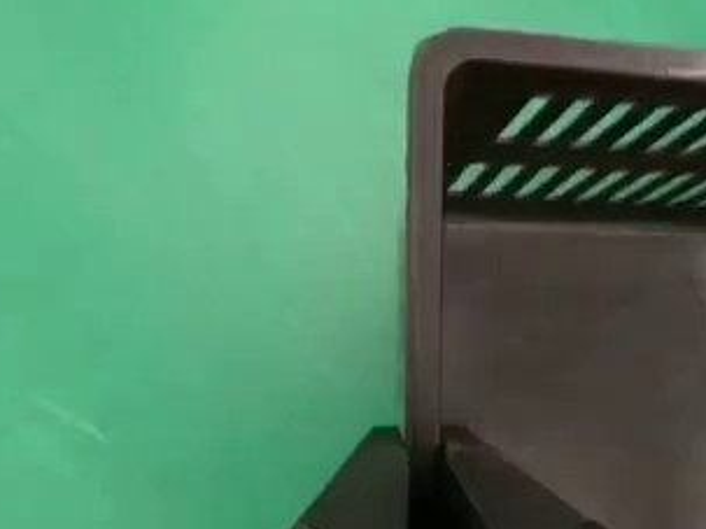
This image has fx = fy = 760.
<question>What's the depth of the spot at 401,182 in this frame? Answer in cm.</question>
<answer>18 centimeters</answer>
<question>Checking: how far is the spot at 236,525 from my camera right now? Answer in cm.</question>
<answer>17 centimeters</answer>
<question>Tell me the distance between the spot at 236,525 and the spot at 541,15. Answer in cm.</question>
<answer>14 centimeters</answer>
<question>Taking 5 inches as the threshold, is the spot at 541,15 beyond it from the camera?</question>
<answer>Yes</answer>
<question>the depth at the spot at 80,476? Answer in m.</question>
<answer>0.18 meters</answer>
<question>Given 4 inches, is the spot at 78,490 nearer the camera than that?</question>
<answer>No</answer>
